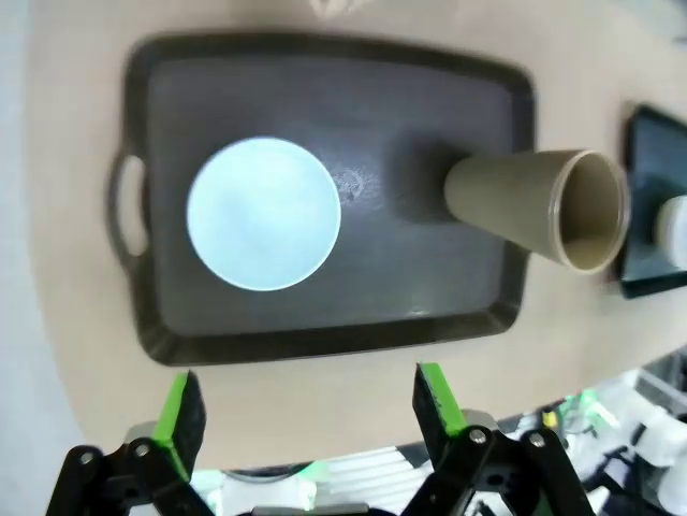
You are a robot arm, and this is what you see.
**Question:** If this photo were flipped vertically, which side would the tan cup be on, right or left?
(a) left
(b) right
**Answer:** (b) right

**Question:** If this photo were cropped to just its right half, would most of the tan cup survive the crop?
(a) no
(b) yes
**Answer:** (b) yes

